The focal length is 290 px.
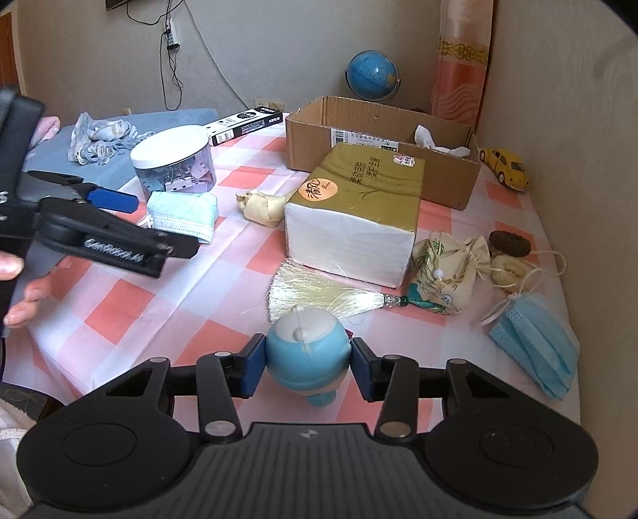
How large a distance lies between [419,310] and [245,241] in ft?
0.55

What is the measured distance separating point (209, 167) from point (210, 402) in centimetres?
33.0

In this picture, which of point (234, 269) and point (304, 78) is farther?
point (304, 78)

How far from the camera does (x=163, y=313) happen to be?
8.59 inches

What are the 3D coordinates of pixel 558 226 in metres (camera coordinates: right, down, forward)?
(0.307, -0.058, 0.267)

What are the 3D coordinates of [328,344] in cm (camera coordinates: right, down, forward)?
(0.8, 3.0, 12.3)

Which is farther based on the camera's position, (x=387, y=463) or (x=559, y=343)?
(x=559, y=343)

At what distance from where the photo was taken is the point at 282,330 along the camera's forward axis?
0.424 ft

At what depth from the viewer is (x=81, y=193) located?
0.627 feet

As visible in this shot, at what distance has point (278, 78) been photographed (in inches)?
48.51

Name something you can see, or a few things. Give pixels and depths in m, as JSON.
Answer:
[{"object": "open cardboard box", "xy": [445, 174], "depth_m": 0.288}, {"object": "checked table", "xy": [132, 303], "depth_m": 0.225}, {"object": "tassel", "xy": [319, 292], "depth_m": 0.233}, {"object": "black carton", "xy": [247, 121], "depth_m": 0.476}, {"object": "globe", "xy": [373, 76], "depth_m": 0.928}, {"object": "drawstring pouch", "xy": [446, 271], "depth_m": 0.209}]

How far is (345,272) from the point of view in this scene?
23.8 centimetres

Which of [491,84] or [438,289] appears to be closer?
[438,289]

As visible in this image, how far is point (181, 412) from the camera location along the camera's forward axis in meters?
0.16

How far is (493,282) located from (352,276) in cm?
13.5

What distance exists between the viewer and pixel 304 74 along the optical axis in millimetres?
1188

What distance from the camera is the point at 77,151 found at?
25.78 inches

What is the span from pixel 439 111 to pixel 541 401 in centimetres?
88.5
